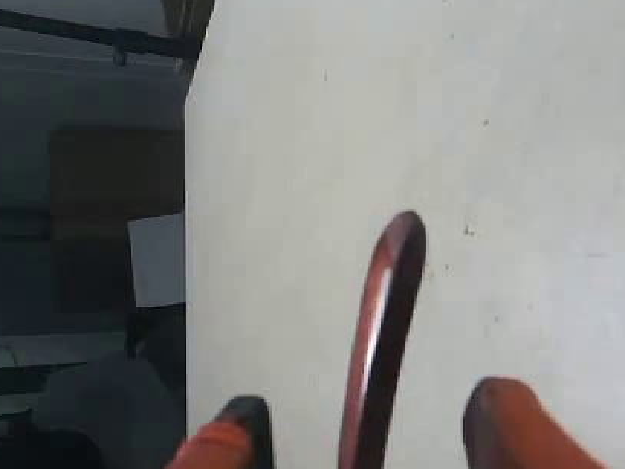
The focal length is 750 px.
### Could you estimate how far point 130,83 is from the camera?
Point 130,83 sits about 162 centimeters away.

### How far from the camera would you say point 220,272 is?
Looks like 64 centimeters.

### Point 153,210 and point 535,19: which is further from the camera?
Point 153,210, by depth.

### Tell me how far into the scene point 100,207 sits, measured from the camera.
About 173 centimeters.

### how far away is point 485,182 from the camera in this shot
22 centimeters from the camera.

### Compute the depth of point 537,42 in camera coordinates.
The depth is 20 centimeters.

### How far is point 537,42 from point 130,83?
151 centimeters

